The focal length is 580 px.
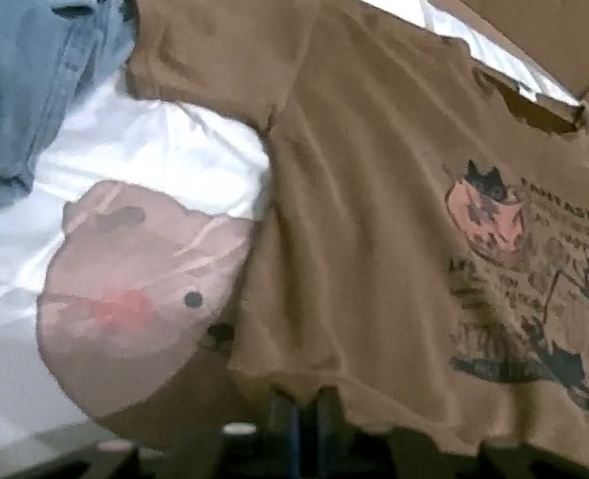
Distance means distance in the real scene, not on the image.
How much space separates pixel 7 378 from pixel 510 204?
1.419 feet

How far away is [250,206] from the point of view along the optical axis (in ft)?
1.321

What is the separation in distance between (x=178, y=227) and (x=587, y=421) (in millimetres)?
328

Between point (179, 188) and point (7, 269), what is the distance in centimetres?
13.1

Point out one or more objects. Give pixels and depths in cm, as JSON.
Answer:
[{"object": "brown T-shirt", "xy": [384, 200], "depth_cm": 43.9}]

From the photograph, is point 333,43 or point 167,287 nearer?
point 167,287

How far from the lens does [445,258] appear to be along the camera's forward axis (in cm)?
42.5

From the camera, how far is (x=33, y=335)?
0.291m

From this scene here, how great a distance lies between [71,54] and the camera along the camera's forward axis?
27.5 centimetres

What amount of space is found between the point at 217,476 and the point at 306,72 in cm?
44.7

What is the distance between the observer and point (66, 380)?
0.284 m

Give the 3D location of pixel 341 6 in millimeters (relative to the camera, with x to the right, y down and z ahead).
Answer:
(48, -244, 565)

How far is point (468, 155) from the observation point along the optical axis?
517 millimetres

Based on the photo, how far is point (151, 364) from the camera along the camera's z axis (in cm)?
30.9

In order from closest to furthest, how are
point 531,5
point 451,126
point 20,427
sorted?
point 20,427
point 451,126
point 531,5

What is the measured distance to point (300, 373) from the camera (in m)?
0.328

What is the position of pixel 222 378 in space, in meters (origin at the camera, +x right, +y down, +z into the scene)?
(-0.041, 0.079, 0.318)

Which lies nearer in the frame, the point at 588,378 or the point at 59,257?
the point at 59,257
